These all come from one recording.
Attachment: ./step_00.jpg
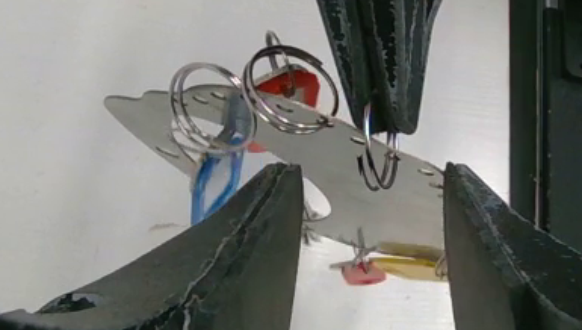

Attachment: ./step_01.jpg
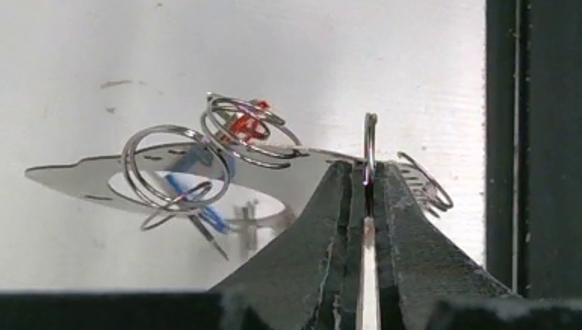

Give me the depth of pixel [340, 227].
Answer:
~10.4 cm
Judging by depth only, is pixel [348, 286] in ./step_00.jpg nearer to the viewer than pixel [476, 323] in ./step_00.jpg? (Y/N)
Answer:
N
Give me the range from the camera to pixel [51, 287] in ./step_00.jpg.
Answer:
~42.3 cm
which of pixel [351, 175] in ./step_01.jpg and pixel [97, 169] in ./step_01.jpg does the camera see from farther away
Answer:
pixel [97, 169] in ./step_01.jpg
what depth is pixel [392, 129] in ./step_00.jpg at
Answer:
~15.2 cm
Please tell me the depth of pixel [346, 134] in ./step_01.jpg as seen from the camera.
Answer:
~41.0 cm
